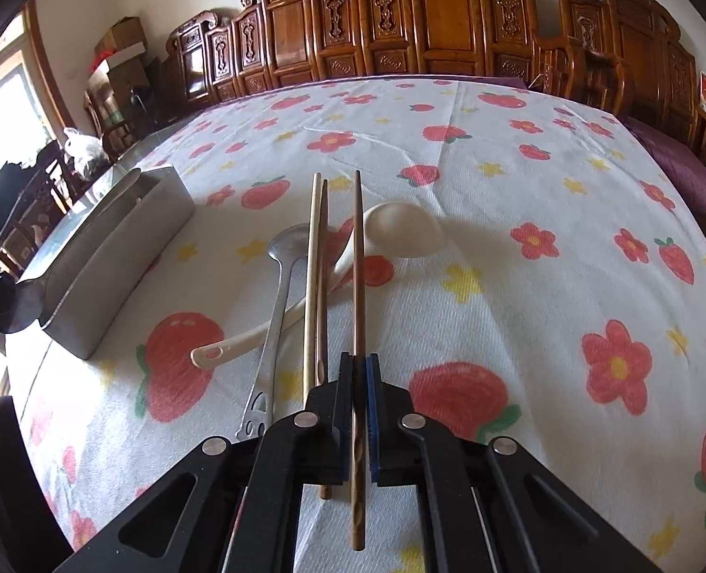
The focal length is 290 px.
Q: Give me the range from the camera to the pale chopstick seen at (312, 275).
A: 16.4 cm.
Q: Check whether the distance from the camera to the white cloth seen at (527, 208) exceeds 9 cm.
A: Yes.
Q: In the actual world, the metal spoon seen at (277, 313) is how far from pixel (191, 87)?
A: 195.8 cm.
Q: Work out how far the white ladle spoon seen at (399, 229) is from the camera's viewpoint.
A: 16.2 cm.
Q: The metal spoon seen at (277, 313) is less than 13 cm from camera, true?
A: No.
